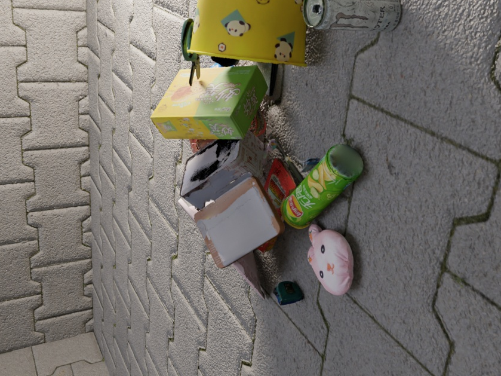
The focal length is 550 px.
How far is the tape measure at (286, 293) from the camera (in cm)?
117.9
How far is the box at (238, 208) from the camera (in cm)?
114.3
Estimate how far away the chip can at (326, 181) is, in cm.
101.6
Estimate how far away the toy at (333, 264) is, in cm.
104.1
